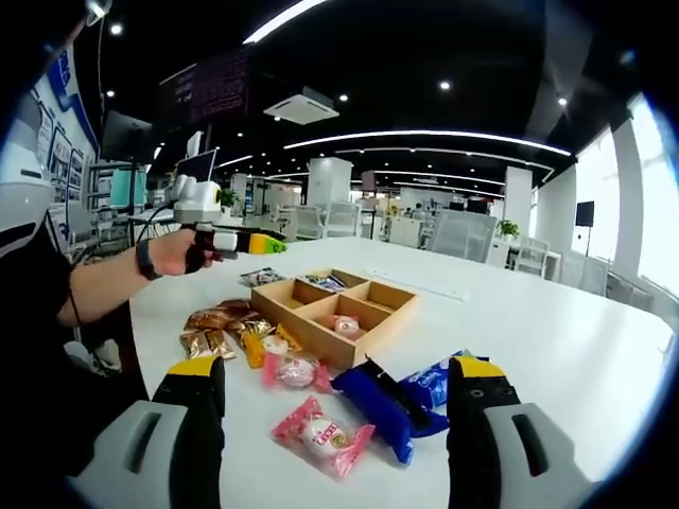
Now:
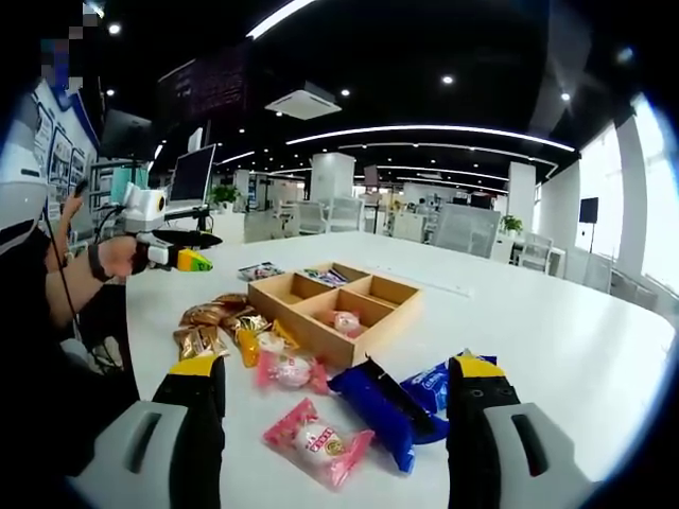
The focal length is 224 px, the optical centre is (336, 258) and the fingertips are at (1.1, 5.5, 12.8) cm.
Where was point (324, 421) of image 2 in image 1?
[328, 417]
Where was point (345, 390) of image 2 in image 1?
[347, 389]
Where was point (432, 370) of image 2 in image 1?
[428, 369]
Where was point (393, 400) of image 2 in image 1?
[392, 397]
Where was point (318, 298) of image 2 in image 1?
[319, 303]
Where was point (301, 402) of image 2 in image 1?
[307, 400]
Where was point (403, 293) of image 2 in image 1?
[400, 298]
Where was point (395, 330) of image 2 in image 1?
[393, 333]
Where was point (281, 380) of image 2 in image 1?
[287, 380]
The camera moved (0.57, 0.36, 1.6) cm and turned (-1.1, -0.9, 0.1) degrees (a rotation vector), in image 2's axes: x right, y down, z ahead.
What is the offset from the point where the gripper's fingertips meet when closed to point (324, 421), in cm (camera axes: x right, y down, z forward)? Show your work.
In image 1: (328, 417)
Lens distortion: large, but it has little effect on this depth
With the camera's turn undone = (328, 417) rotated by (1.1, 0.9, -0.1) degrees = (332, 411)
Shift in y = 411 - 421 = -10 px
Pixels from centre = 411 - 258 = 153 px
Depth = (focal length * move down - pixels from centre * move ahead) / shift = (224 * 0.36 - 153 * 1.6) / (-10) = (80.64 - 244.8) / (-10) = -164.16 / (-10) = 16.4 cm
Right of the camera: about -1.1 cm
Down from the camera: about 14.9 cm
Offset = (right, down, depth) - fingertips = (-1.1, 14.9, 16.4) - (1.1, 5.5, 12.8) = (-2.2, 9.4, 3.6) cm
If I closed now, would that point be between the fingertips? no
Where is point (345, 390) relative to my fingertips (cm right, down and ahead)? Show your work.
In image 1: (347, 389)
Lens distortion: too large to triangulate
Depth: about 17.2 cm
Right of the camera: about 0.8 cm
Down from the camera: about 11.7 cm
Offset = (right, down, depth) - fingertips = (0.8, 11.7, 17.2) - (1.1, 5.5, 12.8) = (-0.3, 6.2, 4.4) cm
If I closed now, would that point be between the fingertips? no
